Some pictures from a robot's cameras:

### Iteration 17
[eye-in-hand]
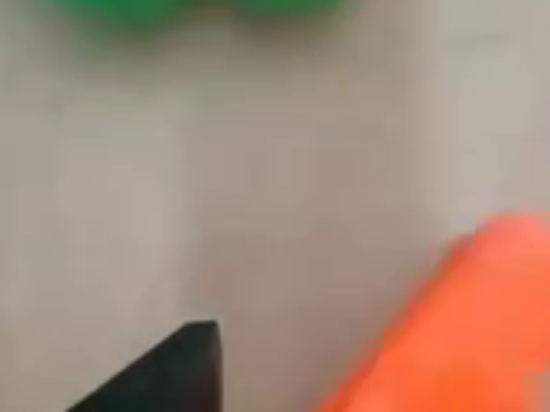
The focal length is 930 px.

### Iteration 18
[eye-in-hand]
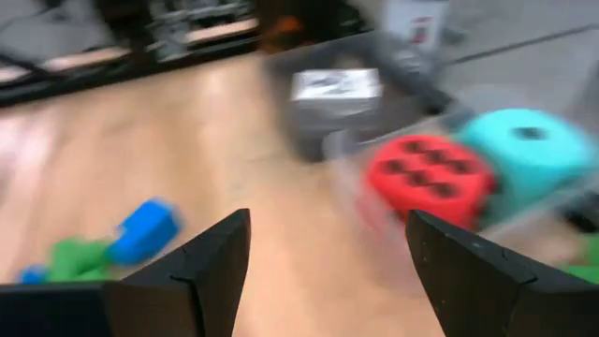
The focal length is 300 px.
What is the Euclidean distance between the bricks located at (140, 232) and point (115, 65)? It's about 40.3 cm.
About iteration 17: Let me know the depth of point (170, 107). I'd say 16.3 cm.
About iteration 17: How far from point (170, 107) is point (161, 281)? Roughly 3.0 cm.
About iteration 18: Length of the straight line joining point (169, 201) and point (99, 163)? ~13.2 cm
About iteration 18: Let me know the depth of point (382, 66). The camera is 41.8 cm from point (382, 66).
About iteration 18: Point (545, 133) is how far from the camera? Close to 23.5 cm.
